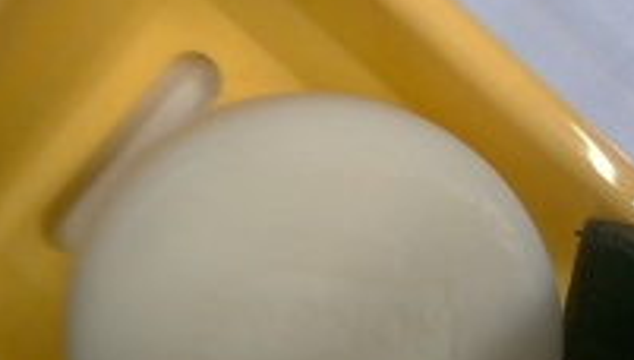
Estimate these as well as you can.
What's the straight distance from point 452,45 over to point 108,146, in centimetres? About 6.3 centimetres
What's the straight distance from point 39,30 over to point 260,74, in centimetres? About 4.0 centimetres
What's the straight distance from point 304,36 over to point 52,108, in centimetres? About 4.7 centimetres
what depth is point 339,23 at
[centimetres] About 11.3 centimetres
Quick one: point 452,45 nearer the lens than point 260,74? Yes or no? Yes
